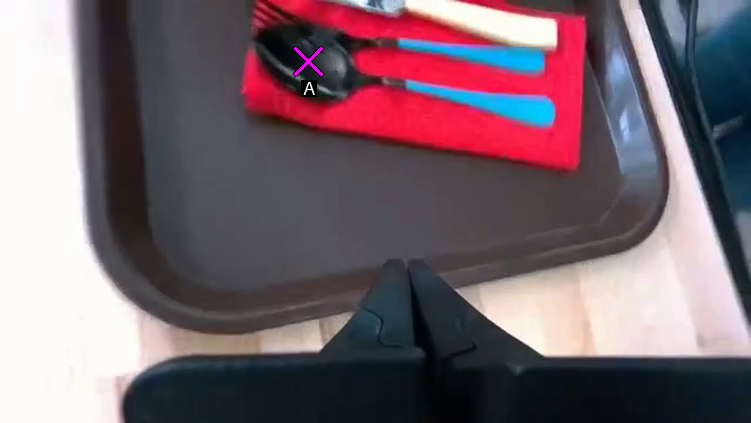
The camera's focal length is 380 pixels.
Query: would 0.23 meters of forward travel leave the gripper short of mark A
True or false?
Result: false
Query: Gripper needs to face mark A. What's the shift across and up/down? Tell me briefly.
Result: 0.053 meters left and 0.064 meters up to line up with mark A.
